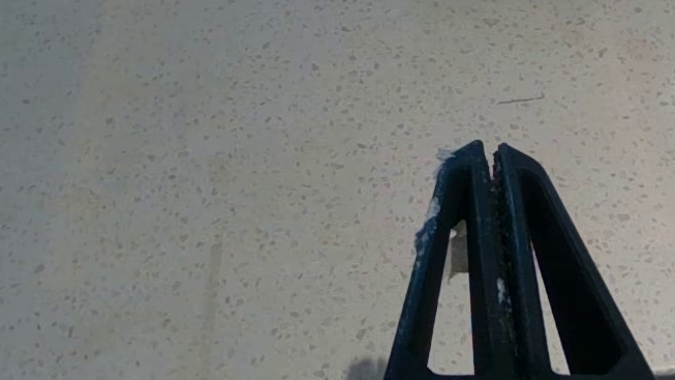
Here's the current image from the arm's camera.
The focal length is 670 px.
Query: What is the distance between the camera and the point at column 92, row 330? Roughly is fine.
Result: Approximately 32cm
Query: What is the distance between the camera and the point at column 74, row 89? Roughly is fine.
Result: Approximately 40cm
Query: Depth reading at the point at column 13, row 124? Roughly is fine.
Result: Approximately 39cm
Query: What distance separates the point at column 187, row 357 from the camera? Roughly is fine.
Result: Approximately 31cm
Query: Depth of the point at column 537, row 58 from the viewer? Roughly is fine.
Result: Approximately 37cm
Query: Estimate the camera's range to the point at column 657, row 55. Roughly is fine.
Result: Approximately 36cm
